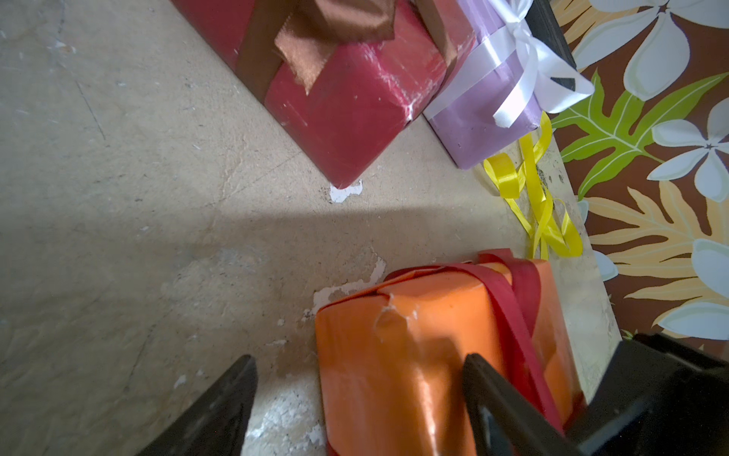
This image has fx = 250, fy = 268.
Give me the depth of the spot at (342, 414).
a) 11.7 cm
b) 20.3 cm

a

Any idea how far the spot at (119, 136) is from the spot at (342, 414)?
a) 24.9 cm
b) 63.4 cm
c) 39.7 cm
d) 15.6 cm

d

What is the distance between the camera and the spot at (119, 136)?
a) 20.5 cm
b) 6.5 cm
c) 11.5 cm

c

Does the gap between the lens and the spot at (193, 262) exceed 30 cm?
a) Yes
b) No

b

